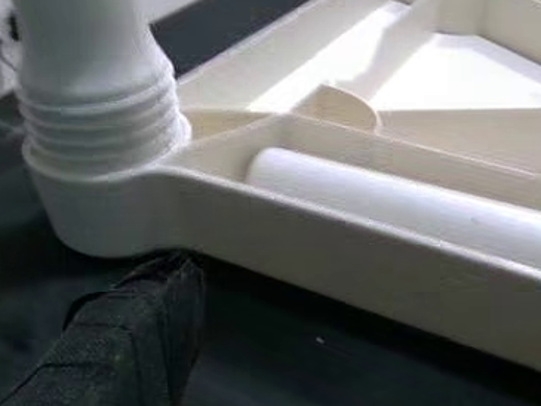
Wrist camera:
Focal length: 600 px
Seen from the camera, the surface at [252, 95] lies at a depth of 0.279 meters.
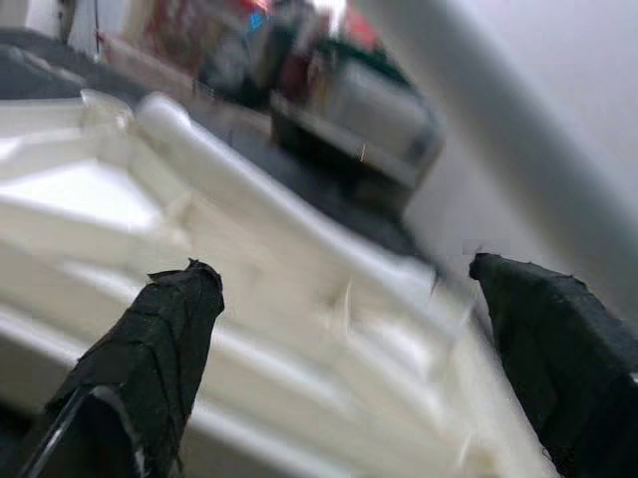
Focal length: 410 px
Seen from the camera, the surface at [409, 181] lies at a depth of 0.878 meters.
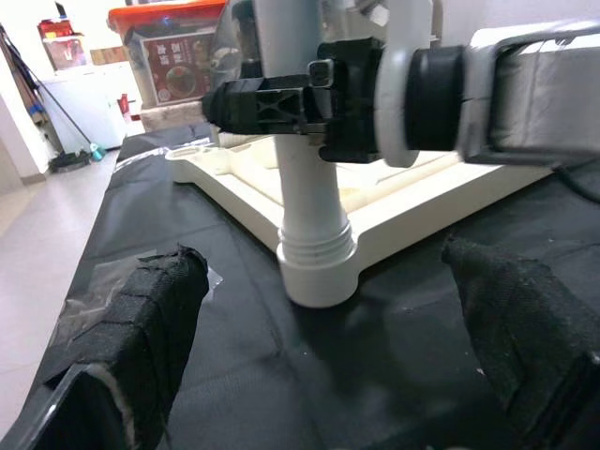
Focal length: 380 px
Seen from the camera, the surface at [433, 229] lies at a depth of 0.305 meters.
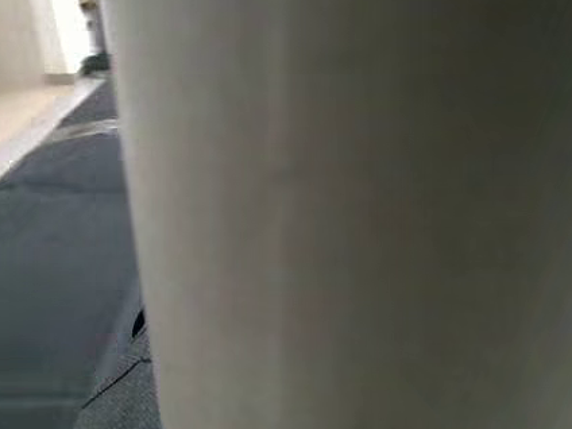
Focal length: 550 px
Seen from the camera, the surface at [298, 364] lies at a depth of 0.053 meters.
